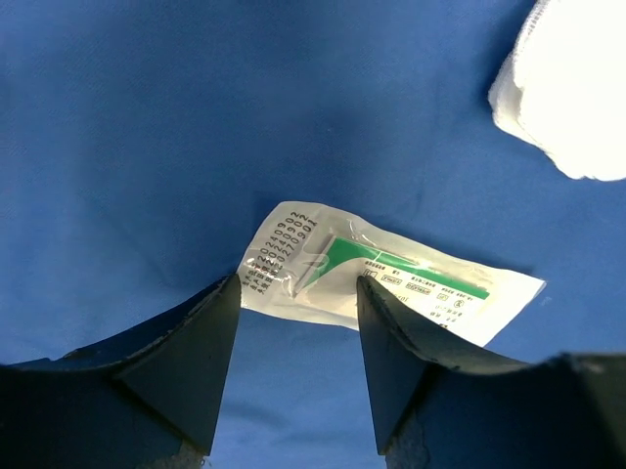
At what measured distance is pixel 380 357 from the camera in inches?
4.07

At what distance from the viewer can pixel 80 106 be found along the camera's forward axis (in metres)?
0.103

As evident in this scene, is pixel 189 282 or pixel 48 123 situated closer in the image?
pixel 48 123

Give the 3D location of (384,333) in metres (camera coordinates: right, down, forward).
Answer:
(0.019, 0.024, 0.098)

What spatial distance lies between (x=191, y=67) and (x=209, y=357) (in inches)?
3.19

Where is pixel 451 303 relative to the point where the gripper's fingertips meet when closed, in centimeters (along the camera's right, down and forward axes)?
(6.9, 1.2, 2.6)

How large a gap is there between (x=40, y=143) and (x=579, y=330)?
0.858 feet

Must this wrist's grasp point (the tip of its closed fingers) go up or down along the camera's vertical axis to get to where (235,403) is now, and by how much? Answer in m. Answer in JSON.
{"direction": "down", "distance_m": 0.067}

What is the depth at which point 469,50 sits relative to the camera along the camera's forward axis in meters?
0.112

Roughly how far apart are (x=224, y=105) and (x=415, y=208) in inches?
3.02

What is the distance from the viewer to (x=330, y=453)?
24.6cm

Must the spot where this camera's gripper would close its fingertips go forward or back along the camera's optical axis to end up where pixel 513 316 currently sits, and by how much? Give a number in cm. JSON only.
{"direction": "forward", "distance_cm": 4.1}

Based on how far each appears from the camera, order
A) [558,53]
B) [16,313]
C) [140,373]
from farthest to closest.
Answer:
[16,313] → [558,53] → [140,373]

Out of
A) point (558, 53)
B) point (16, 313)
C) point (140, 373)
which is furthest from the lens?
point (16, 313)

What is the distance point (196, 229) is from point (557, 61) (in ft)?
0.386

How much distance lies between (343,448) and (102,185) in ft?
0.711

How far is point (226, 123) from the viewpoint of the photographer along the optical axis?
0.371 feet

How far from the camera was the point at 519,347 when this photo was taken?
212 millimetres

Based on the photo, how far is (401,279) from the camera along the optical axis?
161 mm

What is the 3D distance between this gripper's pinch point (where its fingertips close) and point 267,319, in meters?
0.026

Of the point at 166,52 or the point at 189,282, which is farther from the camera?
the point at 189,282

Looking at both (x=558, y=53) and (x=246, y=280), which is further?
(x=246, y=280)

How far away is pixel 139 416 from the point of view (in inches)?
2.67

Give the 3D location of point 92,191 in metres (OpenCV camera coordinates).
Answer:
(-0.068, -0.015, 0.118)

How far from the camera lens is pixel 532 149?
137 mm

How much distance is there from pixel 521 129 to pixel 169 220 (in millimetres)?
114

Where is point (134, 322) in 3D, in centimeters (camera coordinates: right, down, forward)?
(-7.0, 3.3, 15.2)
